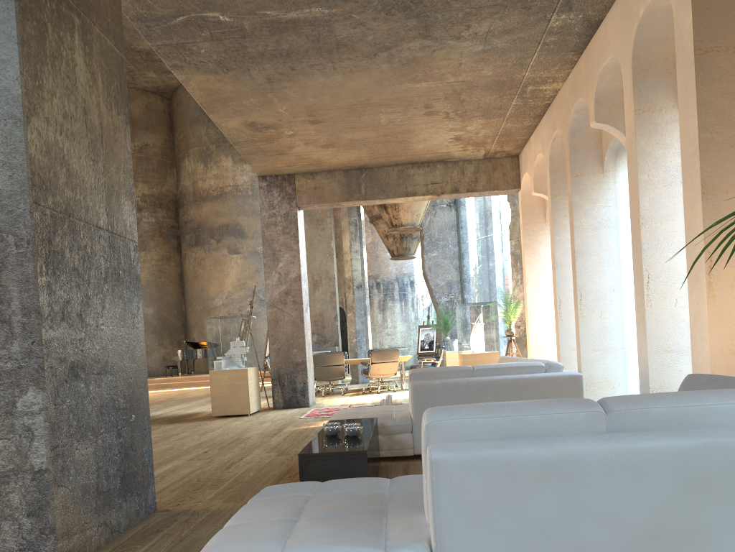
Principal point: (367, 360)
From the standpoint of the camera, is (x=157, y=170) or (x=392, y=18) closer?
(x=392, y=18)

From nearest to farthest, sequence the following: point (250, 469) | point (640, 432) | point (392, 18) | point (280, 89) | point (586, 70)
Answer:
point (640, 432) → point (250, 469) → point (392, 18) → point (586, 70) → point (280, 89)

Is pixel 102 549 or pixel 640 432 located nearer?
pixel 640 432

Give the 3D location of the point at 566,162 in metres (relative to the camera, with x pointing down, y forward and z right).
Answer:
(-2.35, 7.46, 2.36)

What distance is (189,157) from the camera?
24419mm

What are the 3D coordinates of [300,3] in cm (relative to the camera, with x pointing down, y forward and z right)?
(-302, 534, -57)

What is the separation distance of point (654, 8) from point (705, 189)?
1.79 meters

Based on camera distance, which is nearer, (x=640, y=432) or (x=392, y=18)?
(x=640, y=432)

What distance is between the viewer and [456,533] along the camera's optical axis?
171 cm

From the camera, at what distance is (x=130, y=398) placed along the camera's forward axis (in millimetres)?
3604

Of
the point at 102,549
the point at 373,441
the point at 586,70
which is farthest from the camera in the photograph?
the point at 586,70

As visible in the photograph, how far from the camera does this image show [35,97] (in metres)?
2.81

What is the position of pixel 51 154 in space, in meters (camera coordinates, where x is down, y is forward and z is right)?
(-0.96, 2.91, -1.46)

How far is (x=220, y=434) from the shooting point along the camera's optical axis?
7.50 metres

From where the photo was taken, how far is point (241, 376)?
9.56 meters

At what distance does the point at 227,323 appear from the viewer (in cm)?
4450

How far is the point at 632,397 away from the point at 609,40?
17.1ft

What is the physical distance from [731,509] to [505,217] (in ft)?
124

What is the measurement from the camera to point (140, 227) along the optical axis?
24.6m

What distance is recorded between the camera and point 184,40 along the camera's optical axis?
583 cm

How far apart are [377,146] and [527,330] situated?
377 cm

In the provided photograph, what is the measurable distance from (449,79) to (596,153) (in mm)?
1905

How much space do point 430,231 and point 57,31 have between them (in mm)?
14113
